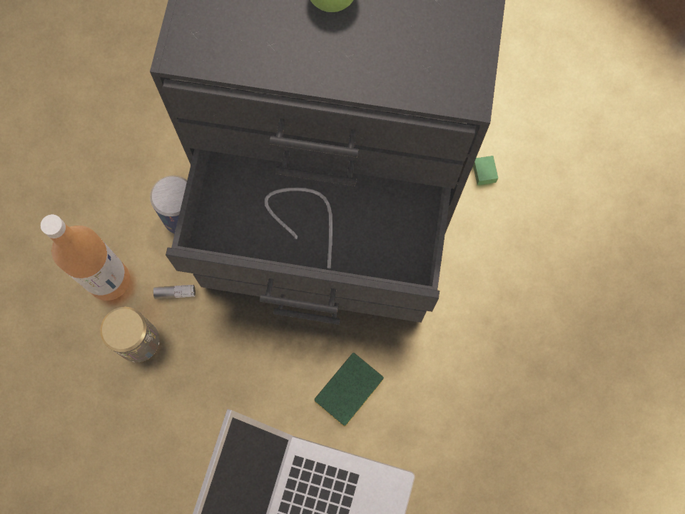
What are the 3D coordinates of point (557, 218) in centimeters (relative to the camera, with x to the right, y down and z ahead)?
(39.1, -7.1, 147.7)

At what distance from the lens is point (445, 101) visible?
38.92 inches

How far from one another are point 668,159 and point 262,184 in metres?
0.773

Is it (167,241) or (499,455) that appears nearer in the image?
(499,455)

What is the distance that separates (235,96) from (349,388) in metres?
0.569

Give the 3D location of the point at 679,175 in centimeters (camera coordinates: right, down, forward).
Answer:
(62.3, -15.0, 150.2)

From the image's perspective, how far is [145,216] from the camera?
1472 mm

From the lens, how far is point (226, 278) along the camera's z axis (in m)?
1.219

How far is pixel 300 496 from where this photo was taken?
52.08 inches

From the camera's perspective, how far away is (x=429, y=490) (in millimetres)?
1339

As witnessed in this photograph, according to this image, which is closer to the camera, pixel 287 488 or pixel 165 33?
pixel 165 33

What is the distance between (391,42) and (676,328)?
0.770 metres

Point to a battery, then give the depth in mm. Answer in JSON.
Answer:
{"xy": [174, 291], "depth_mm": 1412}

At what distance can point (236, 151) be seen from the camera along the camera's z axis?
116.4 centimetres

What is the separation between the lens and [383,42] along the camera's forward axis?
39.81 inches

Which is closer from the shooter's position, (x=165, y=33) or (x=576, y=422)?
(x=165, y=33)

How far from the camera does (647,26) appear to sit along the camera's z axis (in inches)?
62.66

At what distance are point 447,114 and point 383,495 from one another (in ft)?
2.164
